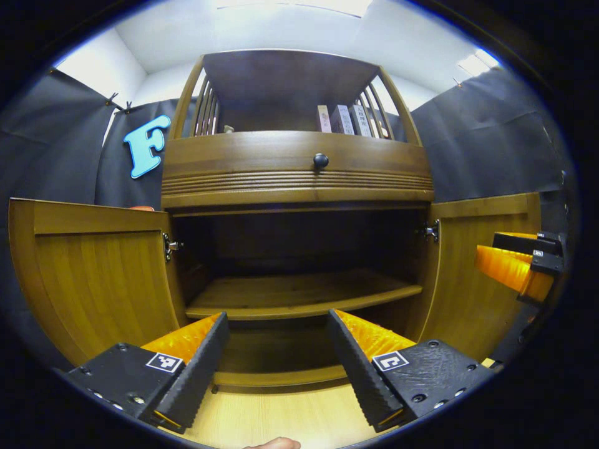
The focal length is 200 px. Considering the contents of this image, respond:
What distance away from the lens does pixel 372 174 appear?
0.362 metres

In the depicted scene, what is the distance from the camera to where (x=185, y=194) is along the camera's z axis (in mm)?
290

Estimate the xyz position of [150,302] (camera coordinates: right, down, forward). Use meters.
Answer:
(-0.214, 0.130, 0.208)

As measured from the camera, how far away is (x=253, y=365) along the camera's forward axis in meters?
0.454

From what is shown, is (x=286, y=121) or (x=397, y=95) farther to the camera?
(x=286, y=121)

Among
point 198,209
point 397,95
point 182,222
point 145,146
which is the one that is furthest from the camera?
point 145,146

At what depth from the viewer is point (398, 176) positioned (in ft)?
1.220

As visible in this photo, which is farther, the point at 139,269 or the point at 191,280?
the point at 191,280

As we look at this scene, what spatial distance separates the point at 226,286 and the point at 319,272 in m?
0.298

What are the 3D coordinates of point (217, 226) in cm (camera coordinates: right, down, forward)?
(-28.5, 0.8, 65.1)

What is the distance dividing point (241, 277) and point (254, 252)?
0.431 ft

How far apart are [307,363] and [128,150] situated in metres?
1.264

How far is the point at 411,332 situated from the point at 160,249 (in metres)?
0.611

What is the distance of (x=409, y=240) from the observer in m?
0.462

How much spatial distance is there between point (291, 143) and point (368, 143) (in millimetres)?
163

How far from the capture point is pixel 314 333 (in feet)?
2.174

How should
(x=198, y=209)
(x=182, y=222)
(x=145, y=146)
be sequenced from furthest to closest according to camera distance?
(x=145, y=146)
(x=182, y=222)
(x=198, y=209)

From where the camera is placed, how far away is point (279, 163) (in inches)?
13.02

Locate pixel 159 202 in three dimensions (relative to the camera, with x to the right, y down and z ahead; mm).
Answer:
(-612, -111, 716)

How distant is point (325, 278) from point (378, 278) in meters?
0.152

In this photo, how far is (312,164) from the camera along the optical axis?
342 mm

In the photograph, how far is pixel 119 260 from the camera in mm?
160

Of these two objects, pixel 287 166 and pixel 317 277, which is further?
pixel 317 277
